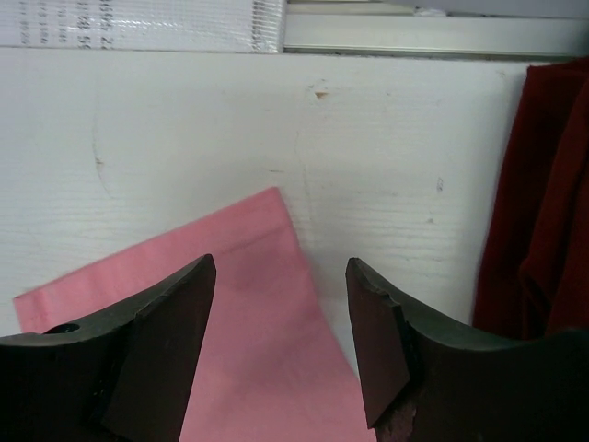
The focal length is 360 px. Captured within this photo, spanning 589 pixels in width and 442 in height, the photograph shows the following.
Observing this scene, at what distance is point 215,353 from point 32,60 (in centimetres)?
20.4

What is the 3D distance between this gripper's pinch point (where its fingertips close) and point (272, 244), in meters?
0.051

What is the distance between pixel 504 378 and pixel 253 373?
0.565 ft

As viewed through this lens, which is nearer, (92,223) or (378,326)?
(378,326)

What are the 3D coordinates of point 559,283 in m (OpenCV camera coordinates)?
(0.100, 0.021, 0.135)

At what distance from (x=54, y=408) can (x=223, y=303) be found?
14.6cm

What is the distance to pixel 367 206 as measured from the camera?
7.71 inches

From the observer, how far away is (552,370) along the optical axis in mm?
40

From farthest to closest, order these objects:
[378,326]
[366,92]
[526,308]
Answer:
1. [366,92]
2. [526,308]
3. [378,326]

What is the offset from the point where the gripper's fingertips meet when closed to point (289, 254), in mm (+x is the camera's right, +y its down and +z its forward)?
(3, -1, 49)

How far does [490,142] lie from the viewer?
0.190 metres

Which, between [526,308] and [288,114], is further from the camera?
[288,114]

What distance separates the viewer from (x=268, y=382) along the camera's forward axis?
0.655 ft

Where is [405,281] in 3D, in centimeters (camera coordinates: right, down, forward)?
(6.0, 2.9, 19.4)

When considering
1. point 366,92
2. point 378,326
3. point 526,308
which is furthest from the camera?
point 366,92

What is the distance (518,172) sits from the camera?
0.175 meters

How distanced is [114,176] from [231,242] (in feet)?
0.261

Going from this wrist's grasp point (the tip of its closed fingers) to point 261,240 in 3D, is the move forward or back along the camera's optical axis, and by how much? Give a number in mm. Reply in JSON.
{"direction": "forward", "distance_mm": 50}

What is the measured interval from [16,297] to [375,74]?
246 millimetres

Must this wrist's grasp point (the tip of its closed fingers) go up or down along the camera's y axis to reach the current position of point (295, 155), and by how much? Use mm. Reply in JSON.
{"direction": "up", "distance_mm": 56}

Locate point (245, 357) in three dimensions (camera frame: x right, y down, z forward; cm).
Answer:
(-2.8, 7.3, 20.0)

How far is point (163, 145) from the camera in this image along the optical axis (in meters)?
0.206

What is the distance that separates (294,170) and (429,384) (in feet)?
0.490

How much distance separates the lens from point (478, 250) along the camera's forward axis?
0.191 m

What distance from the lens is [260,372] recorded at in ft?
0.656

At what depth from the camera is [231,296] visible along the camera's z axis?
0.201 meters

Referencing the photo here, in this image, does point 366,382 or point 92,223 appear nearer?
point 366,382
